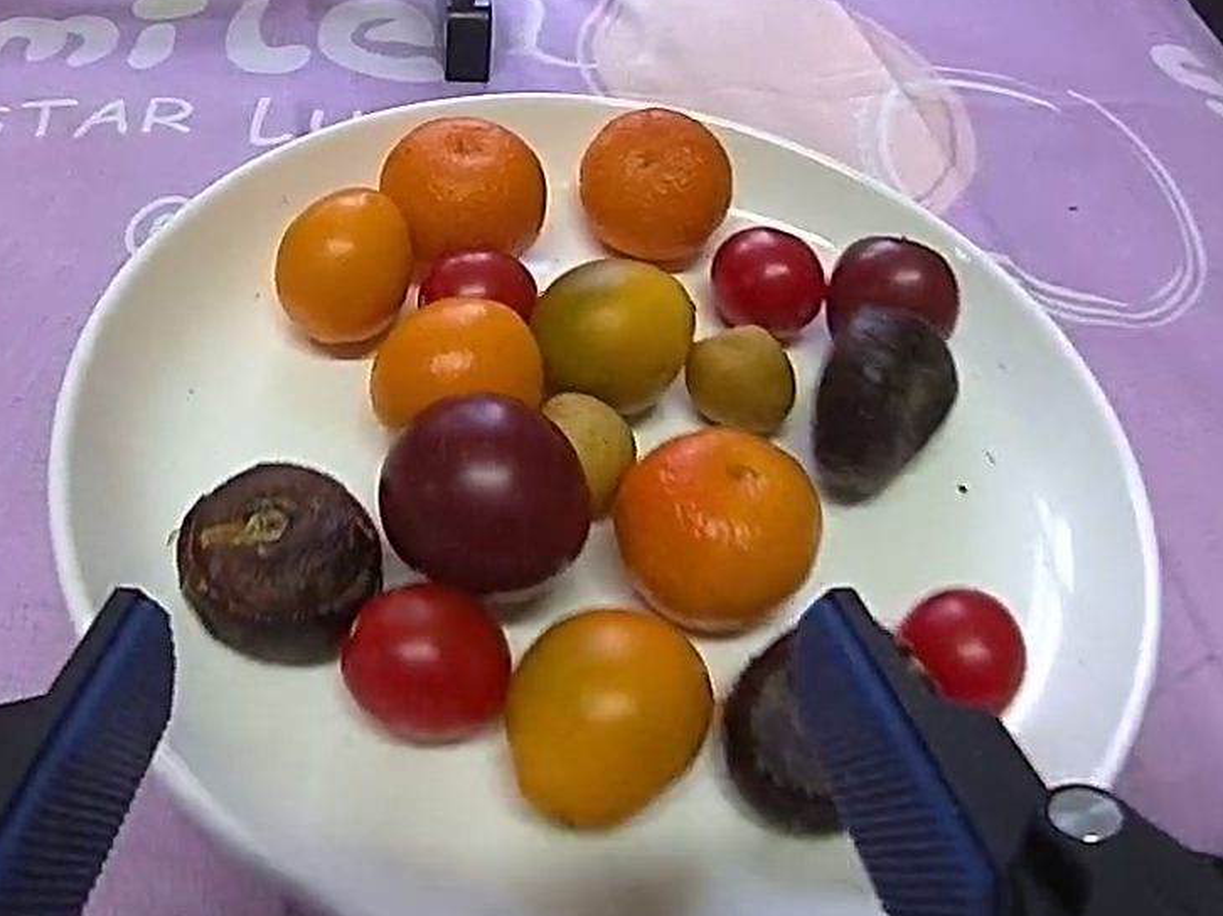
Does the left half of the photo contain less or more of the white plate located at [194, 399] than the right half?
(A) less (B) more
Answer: B
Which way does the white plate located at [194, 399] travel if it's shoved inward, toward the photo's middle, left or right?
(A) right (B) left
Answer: A
